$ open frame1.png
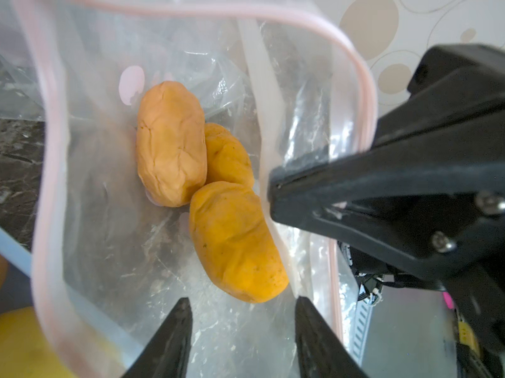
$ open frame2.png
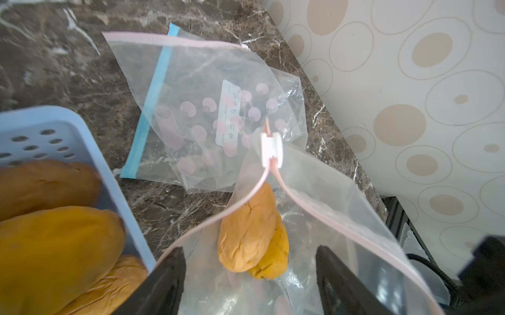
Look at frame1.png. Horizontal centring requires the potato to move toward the right.
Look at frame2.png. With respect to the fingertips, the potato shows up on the left side of the frame.
